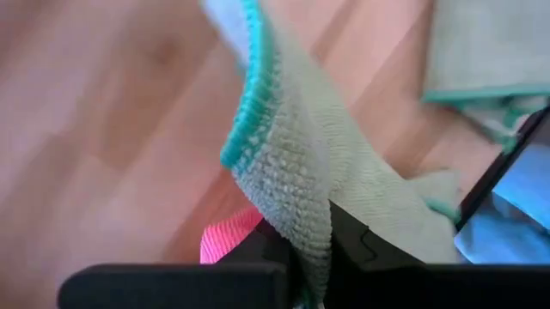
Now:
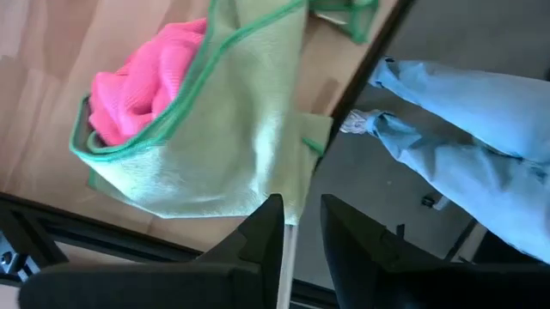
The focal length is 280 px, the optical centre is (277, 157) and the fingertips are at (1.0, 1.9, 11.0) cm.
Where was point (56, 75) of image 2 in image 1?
[116, 165]
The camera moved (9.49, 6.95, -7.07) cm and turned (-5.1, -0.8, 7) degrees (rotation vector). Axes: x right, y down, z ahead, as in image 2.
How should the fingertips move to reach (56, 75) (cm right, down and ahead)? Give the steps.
In image 1: (116, 165)
Lens distortion: small
Corrected for the turn = (116, 165) rotated by (5.1, 0.8, -7) degrees = (122, 159)
Disparity in y = 159 - 75 = 84 px
Pixels from centre = 159 - 157 = 2 px
Depth = (focal length · move down - pixels from centre · move ahead) / disparity = (280 · 6.95 - 2 · (-7.07)) / 84 = (1946 - (-14.14)) / 84 = 1960.14 / 84 = 23.3 cm
Right of the camera ≈ -18.7 cm
Down from the camera ≈ -6.9 cm
From the fingertips = (right, down, depth) - fingertips = (-18.7, -6.9, 23.3) - (1.0, 1.9, 11.0) = (-19.7, -8.8, 12.3) cm
Between the fingers? no
